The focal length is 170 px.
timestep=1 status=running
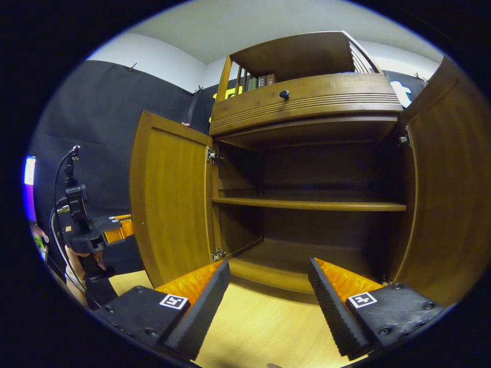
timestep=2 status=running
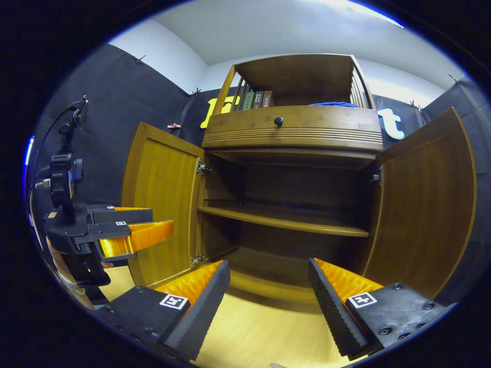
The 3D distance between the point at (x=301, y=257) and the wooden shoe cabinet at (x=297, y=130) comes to 599 millimeters.
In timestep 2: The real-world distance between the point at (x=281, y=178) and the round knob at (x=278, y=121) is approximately 338 millimeters.
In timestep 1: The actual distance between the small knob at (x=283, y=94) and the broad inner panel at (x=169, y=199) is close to 413 millimeters.
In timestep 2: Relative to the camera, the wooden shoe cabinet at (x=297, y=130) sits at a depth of 411 millimeters.
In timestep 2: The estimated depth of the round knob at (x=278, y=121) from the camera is 423 millimeters.
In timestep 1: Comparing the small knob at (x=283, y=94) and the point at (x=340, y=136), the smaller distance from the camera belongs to the small knob at (x=283, y=94).
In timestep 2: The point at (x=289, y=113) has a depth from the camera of 434 millimeters.
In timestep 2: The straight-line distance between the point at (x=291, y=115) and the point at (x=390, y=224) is 412 millimeters.
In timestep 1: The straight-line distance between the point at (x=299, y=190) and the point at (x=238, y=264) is 394 millimeters.
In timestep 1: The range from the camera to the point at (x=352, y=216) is 525 millimeters.
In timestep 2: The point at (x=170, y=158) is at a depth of 419 millimeters.
